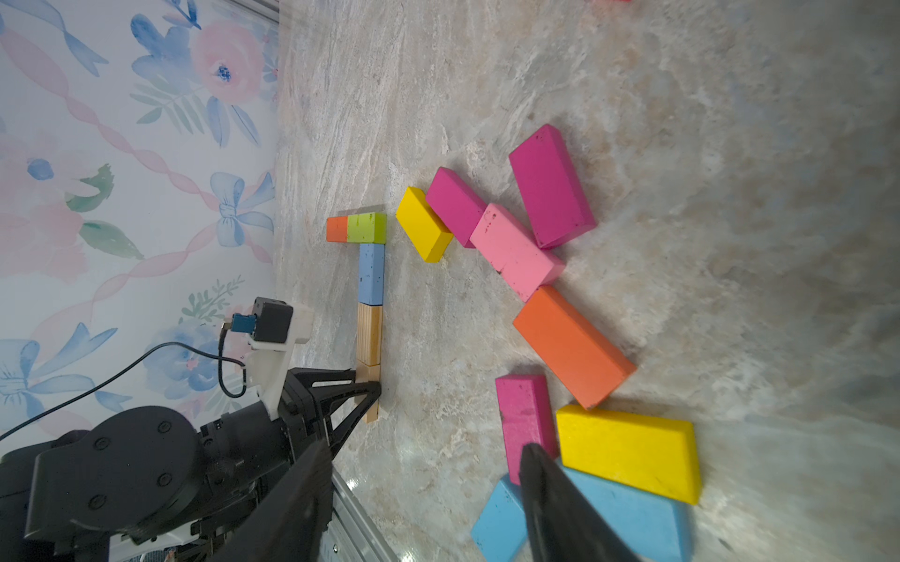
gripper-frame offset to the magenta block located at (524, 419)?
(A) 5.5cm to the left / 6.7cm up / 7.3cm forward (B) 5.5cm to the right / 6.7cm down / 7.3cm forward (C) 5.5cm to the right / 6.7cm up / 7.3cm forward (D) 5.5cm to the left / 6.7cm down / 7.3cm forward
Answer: (B)
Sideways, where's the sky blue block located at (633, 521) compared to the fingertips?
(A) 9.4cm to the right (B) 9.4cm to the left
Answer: (A)
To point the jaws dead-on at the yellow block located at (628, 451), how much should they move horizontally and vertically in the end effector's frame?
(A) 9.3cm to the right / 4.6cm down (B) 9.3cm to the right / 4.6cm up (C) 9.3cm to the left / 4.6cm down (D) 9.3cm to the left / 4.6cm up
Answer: (A)
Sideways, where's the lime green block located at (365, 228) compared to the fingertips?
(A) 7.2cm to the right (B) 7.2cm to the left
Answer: (B)
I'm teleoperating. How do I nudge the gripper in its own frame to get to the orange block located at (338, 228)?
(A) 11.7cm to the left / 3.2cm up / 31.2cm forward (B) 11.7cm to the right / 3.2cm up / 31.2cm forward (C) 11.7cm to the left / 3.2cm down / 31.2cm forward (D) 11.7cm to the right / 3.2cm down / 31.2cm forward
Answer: (C)
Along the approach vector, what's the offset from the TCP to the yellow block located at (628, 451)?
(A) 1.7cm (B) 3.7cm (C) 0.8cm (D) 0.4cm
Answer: (B)
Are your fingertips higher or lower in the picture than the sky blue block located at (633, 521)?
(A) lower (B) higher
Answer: (B)
